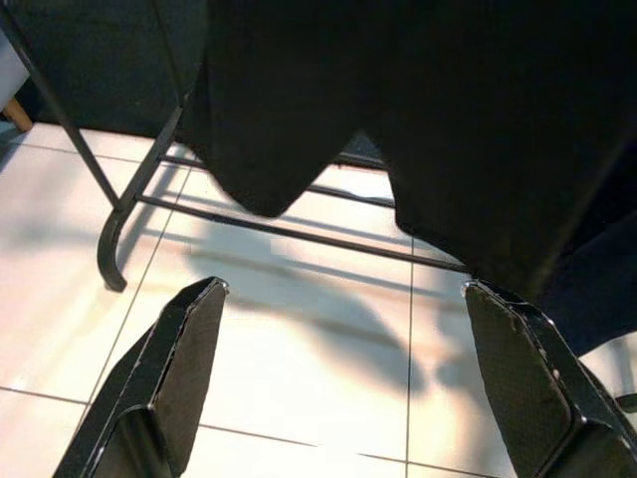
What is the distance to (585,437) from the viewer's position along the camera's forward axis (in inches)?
2.60

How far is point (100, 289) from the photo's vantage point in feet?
2.75

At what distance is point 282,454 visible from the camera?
708mm

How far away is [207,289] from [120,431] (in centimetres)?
4.0

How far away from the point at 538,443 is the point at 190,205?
0.97 meters

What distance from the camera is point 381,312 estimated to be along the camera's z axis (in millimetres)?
854

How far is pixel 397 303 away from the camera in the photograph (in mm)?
866

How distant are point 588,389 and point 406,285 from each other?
0.84 meters

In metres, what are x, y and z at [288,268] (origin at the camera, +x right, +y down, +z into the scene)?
(-0.077, 0.062, 0.894)

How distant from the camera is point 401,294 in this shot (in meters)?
0.88

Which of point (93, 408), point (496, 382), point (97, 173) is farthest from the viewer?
point (97, 173)

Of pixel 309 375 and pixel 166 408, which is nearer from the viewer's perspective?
pixel 166 408

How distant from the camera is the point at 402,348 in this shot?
2.679 ft

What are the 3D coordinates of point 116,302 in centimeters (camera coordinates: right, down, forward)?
(-41.8, 12.6, 82.7)

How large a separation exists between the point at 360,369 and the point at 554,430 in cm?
75.2

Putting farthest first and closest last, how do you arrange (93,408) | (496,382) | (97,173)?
(97,173)
(496,382)
(93,408)

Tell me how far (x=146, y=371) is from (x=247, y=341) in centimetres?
76.5

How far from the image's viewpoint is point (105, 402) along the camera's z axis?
0.07 m

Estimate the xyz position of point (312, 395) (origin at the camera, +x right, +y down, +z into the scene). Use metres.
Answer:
(-0.021, 0.289, 0.761)

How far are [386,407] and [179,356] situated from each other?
0.75m

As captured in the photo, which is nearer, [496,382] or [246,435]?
[496,382]

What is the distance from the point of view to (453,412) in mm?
756

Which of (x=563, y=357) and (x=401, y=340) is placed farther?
(x=401, y=340)
